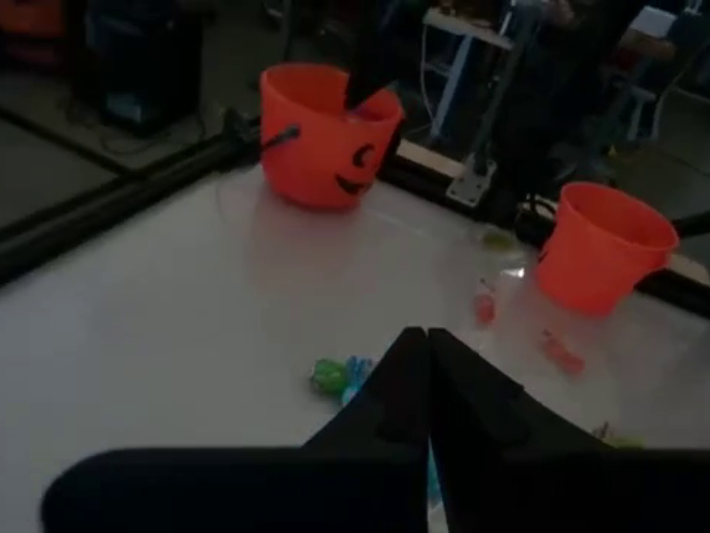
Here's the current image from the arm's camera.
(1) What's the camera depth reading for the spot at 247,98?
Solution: Roughly 290 centimetres.
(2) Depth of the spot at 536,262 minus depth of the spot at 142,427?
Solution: Looks like 29 centimetres.
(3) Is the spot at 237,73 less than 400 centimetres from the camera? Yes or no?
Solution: yes
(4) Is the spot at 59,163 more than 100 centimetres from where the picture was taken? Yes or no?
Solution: yes
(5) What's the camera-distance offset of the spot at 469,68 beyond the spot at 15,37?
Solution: About 41 centimetres further away.
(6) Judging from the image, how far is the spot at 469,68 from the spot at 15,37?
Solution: 237 centimetres or so.
